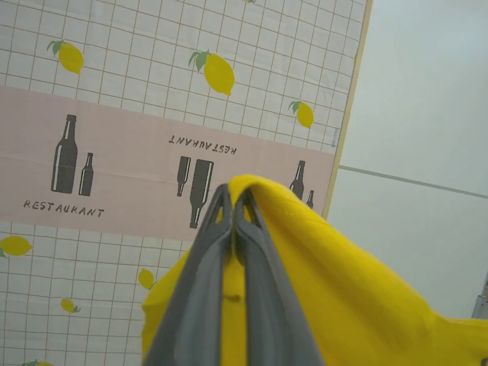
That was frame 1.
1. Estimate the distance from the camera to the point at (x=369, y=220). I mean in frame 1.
1.033 meters.
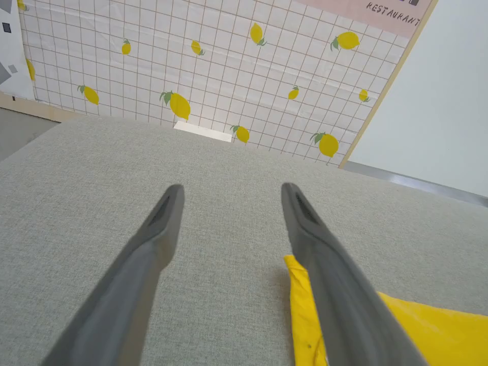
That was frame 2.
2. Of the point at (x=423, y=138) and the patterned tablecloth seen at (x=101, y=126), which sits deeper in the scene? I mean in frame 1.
The point at (x=423, y=138).
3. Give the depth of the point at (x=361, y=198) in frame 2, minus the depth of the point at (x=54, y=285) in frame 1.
-0.154 meters.
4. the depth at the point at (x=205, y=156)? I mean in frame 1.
0.617 meters.
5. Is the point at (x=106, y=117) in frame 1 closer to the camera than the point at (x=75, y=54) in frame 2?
Yes.
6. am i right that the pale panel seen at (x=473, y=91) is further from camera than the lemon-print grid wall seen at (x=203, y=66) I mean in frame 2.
Yes.
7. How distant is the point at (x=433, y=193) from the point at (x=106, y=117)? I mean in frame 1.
1.288 meters.
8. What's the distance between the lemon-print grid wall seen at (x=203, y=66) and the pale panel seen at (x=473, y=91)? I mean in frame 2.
1.087 meters.
